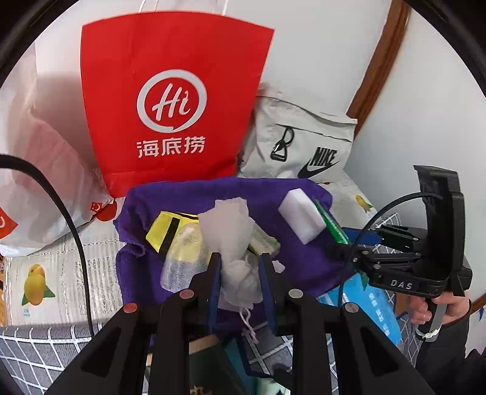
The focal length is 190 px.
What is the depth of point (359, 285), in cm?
20.7
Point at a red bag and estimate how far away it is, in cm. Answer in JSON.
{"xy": [171, 83], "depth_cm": 16.4}
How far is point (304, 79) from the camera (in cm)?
37.4
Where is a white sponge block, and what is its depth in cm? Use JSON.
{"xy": [297, 209], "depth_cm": 29.4}
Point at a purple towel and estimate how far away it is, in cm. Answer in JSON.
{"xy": [311, 272], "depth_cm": 26.4}
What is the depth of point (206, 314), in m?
0.067
